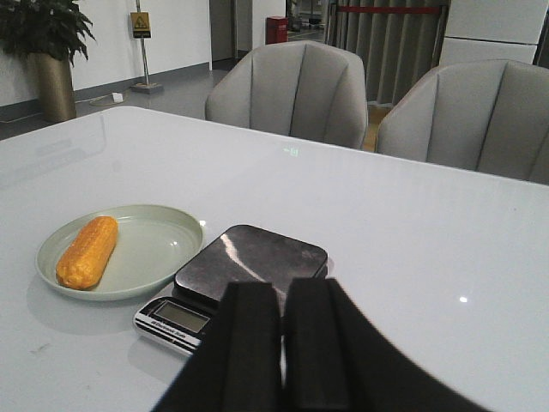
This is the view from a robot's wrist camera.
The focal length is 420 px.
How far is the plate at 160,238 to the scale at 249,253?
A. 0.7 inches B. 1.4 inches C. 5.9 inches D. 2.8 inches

C.

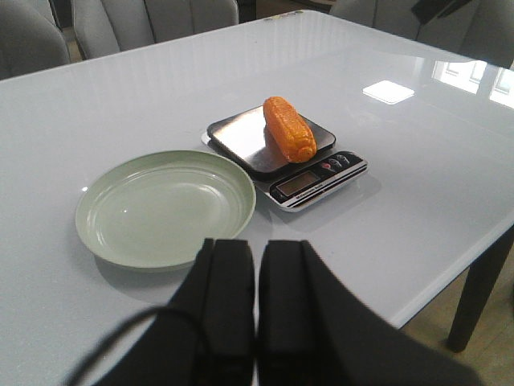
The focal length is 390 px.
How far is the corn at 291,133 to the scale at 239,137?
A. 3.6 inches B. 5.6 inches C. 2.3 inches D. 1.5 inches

A.

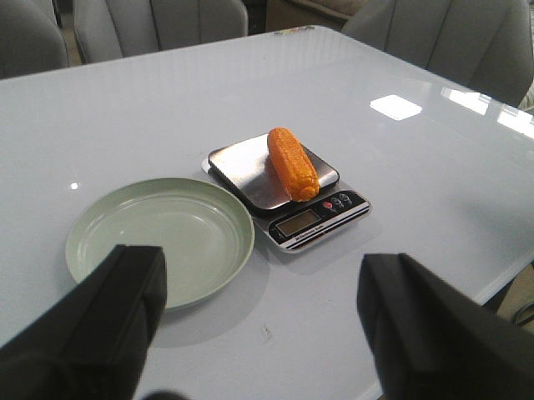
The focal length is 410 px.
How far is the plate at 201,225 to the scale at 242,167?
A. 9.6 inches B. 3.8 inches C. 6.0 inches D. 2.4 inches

B.

